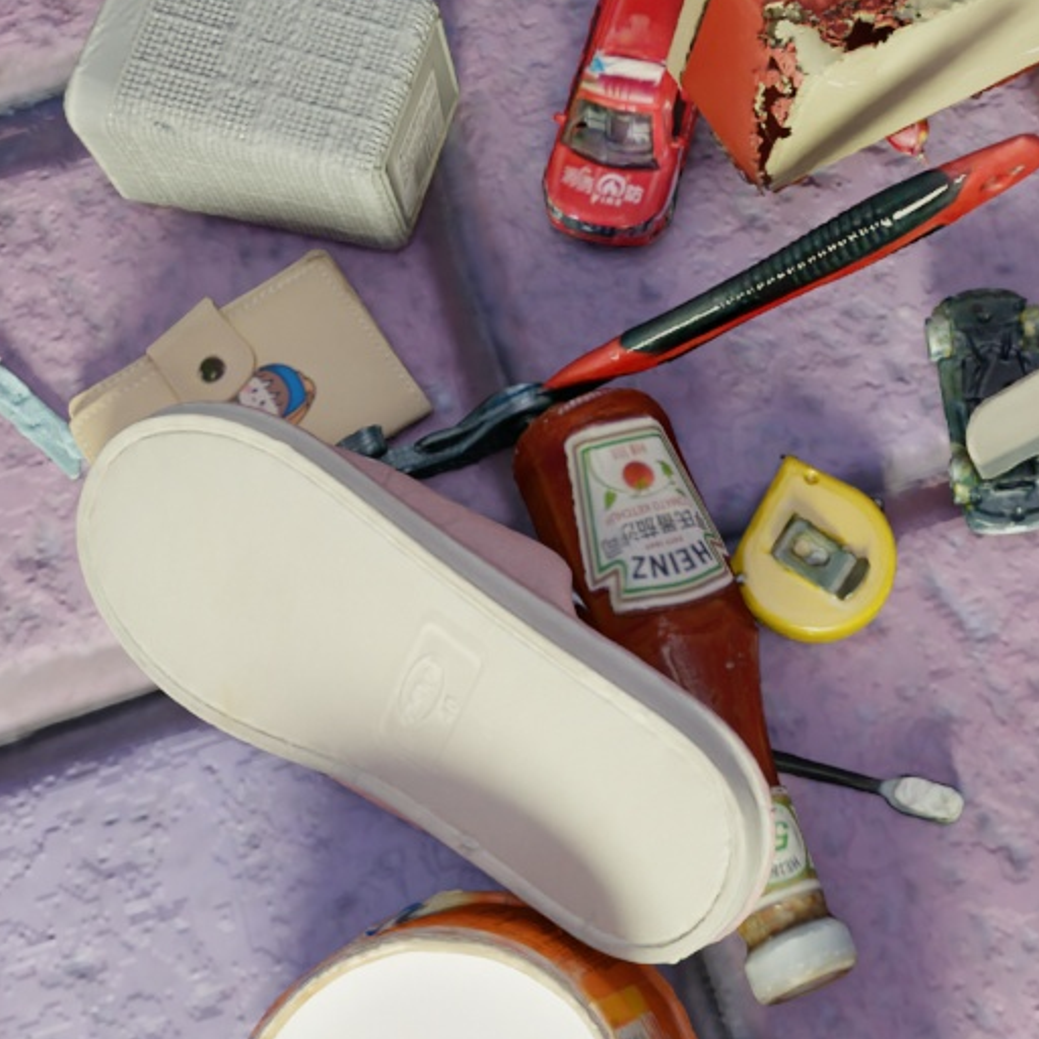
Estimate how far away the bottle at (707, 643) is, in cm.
61.3
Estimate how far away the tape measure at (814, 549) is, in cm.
65.2
